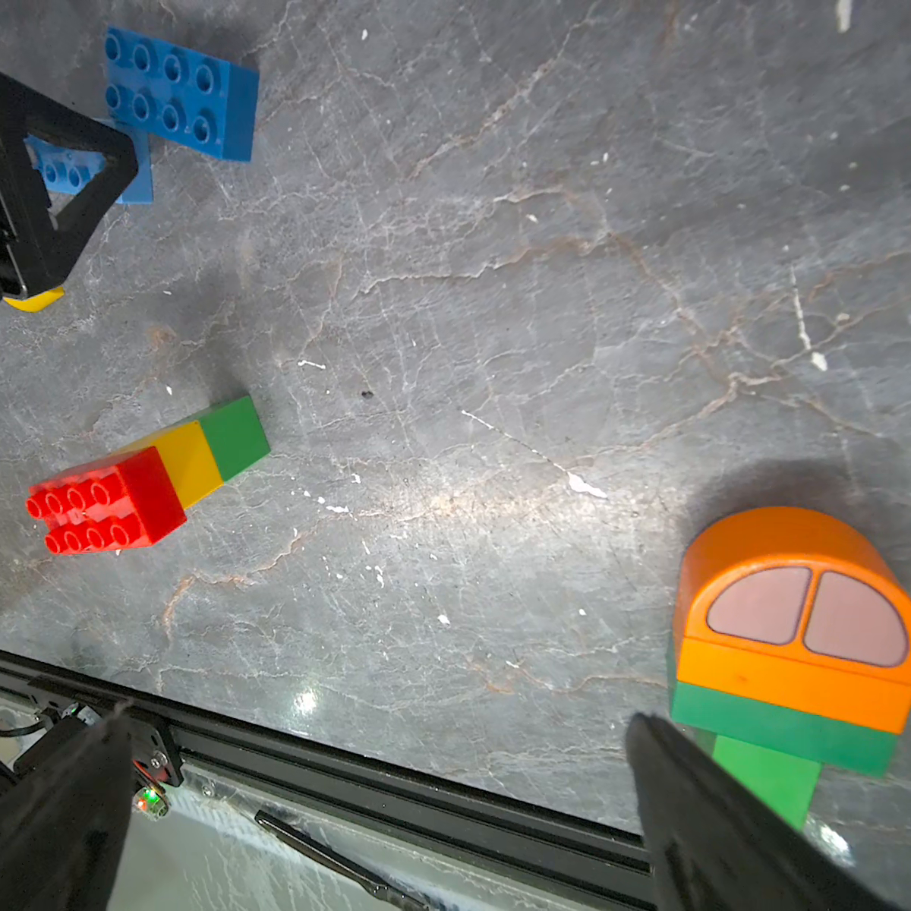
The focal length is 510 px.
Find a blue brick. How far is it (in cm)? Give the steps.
Location: (177, 92)
Opposite edges: (108, 72), (254, 120)
Span in pixels = sqrt((254 - 108)^2 + (120 - 72)^2) = 154 px
Real span ≈ 6.6 cm
Distance from the camera = focal length * real span / span in pixels = 510 * 6.6 / 154 = 21.9 cm
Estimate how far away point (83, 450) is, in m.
0.354
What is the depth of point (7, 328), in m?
0.340
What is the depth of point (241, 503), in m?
0.304
